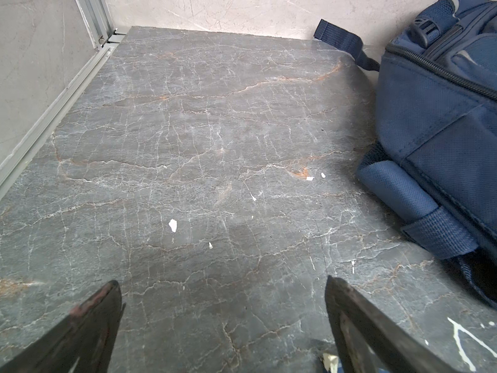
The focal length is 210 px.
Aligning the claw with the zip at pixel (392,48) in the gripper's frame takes 16 centimeters to the right and 10 centimeters up.
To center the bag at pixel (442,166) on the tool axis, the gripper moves 14 centimeters to the right and 3 centimeters up.
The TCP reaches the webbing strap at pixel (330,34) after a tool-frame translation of 18 centimeters to the right, 13 centimeters up and 34 centimeters forward.
